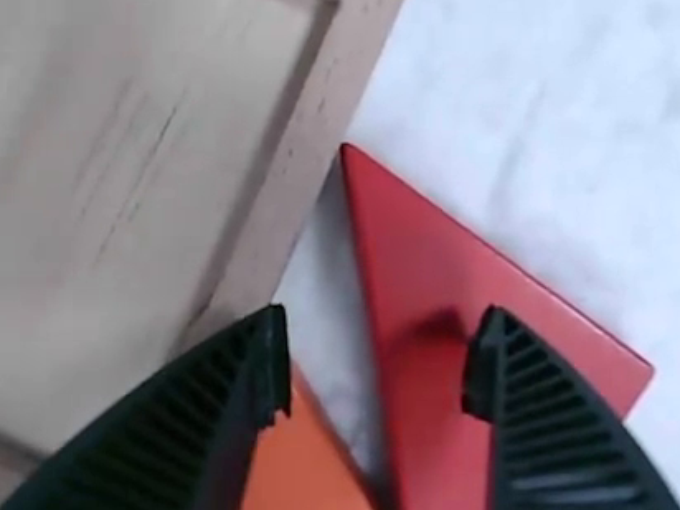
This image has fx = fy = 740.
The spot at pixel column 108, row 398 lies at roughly 141 millimeters from the camera.
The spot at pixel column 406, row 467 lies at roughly 138 millimeters from the camera.
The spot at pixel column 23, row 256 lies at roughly 138 millimeters from the camera.
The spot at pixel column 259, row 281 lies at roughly 139 millimeters from the camera.
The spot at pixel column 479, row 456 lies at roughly 137 millimeters from the camera.
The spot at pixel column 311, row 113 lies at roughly 133 millimeters from the camera.
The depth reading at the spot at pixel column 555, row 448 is 95 millimeters.
